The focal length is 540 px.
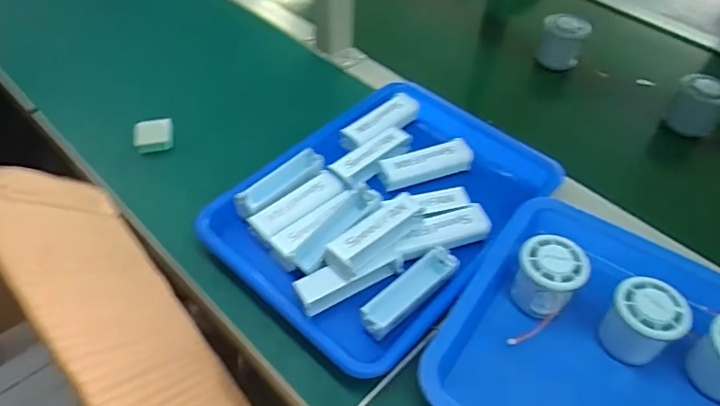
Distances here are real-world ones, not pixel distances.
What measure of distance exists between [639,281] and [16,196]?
48.8cm

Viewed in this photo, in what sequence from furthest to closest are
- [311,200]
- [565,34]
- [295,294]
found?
[565,34] > [311,200] > [295,294]

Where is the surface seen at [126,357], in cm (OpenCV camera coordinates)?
(-15.5, 10.3, 36.1)

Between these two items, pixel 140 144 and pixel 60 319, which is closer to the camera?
pixel 60 319

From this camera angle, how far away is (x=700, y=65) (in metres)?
0.94

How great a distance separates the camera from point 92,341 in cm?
34.2

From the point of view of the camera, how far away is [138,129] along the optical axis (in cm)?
64.3

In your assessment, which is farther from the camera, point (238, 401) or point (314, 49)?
point (314, 49)

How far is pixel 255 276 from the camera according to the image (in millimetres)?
515

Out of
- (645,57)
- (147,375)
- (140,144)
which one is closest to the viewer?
(147,375)

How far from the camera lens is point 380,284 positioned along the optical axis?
1.688 ft

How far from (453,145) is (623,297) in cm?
24.5

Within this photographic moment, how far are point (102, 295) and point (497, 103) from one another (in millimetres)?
1018

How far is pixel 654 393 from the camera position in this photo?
18.68 inches

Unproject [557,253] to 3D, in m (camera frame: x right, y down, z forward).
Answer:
(0.175, 0.045, 0.479)

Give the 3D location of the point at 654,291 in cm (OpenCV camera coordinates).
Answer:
(24.7, 7.4, 45.4)

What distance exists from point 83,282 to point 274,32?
22.85 inches

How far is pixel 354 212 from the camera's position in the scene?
1.741ft

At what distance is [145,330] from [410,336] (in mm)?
217

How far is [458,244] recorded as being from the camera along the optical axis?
539mm

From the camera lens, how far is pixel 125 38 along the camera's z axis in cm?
83.2

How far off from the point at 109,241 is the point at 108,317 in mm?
92

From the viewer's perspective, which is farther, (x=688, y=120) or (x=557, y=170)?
(x=688, y=120)
